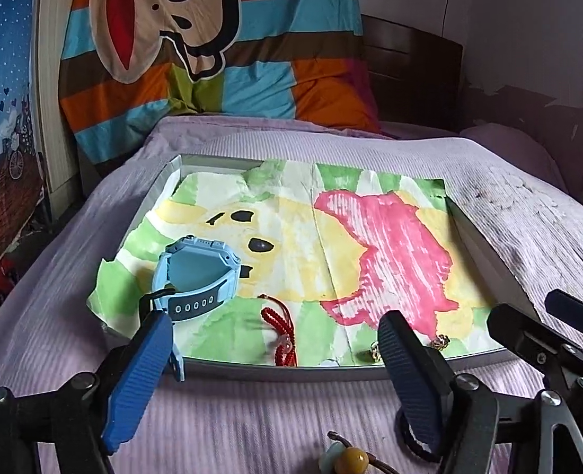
the point at (x=224, y=412) distance from viewpoint ... 6.5 inches
the point at (x=279, y=414) → the point at (x=353, y=359) length ... 2.7 inches
depth at the point at (x=188, y=28) ... 42.2 inches
depth reading for the point at (x=162, y=461) ... 5.0 inches
the point at (x=391, y=112) minus the point at (x=279, y=414) depth ... 54.1 inches
depth offset the point at (x=124, y=73) relative to the point at (x=353, y=359) ... 29.1 inches
line length the point at (x=124, y=73) to the point at (x=391, y=112) ... 49.8 inches
est. distance the point at (x=162, y=461) to the point at (x=188, y=28) ... 54.6 inches
